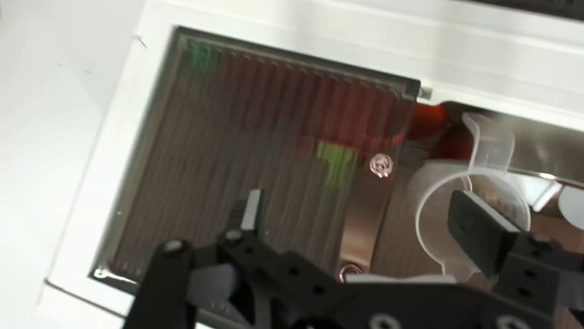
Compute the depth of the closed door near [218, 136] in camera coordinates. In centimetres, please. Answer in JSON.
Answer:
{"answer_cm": 25.5}
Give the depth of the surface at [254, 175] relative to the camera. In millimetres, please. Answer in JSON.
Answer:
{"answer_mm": 249}
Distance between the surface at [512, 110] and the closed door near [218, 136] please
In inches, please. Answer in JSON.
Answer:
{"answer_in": 8.0}
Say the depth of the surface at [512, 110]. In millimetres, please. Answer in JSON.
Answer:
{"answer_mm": 219}
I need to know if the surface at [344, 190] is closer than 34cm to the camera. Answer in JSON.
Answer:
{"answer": true}
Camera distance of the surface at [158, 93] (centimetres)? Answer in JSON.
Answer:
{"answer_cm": 25.7}
